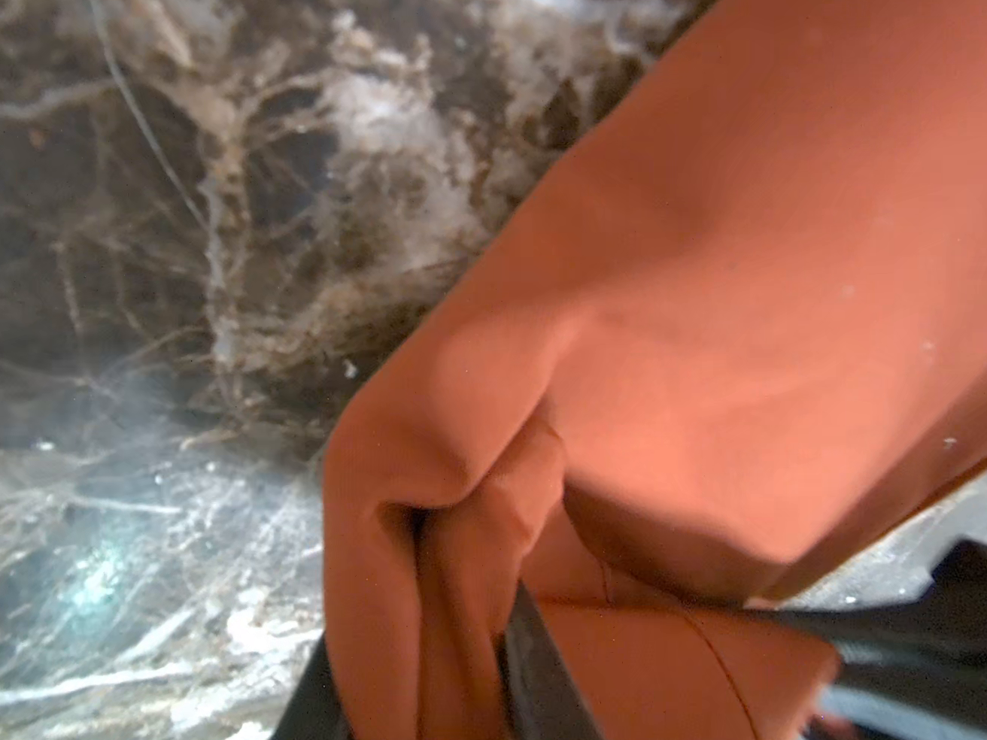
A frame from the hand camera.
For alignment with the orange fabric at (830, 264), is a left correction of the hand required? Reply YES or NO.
NO
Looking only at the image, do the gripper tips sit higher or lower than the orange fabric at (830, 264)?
lower
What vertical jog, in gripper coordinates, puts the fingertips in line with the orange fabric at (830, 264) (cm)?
up by 5.6
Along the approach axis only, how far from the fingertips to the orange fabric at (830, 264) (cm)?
2.2
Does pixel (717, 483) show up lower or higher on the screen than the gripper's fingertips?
higher
